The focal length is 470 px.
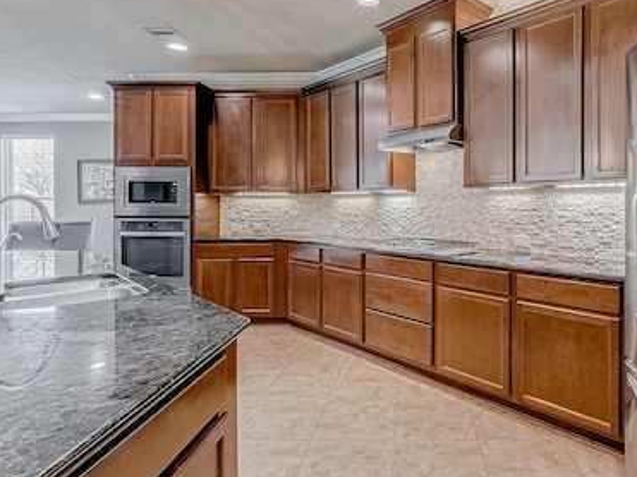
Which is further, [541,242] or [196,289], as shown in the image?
[196,289]

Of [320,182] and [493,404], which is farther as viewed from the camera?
[320,182]

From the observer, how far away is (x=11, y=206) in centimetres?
927

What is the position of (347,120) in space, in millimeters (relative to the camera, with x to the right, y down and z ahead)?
(315, -1161, 4599)

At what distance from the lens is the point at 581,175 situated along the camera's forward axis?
2.54 meters

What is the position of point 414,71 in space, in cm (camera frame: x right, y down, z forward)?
(75, -130, 350)

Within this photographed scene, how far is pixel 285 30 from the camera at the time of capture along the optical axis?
4089mm

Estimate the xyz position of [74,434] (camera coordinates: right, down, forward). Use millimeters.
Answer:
(-370, 306, 864)

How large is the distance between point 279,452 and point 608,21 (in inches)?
117

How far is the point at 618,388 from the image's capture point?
2.18 m

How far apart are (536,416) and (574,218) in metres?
1.26

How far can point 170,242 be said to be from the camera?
17.3 feet

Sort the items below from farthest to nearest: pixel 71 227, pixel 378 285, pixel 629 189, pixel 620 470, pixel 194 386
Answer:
pixel 71 227, pixel 378 285, pixel 620 470, pixel 629 189, pixel 194 386

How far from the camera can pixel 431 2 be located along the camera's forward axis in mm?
3256

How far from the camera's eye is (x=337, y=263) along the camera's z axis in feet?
14.0

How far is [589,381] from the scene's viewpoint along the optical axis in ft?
7.55

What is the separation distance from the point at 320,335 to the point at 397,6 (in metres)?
2.98

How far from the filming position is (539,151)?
2760mm

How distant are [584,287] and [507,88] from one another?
1419mm

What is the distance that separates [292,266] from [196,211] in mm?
1233

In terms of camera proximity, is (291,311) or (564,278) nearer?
(564,278)

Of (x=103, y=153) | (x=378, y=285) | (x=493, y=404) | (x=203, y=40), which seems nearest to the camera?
(x=493, y=404)

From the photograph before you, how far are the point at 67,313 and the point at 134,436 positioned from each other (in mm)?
821
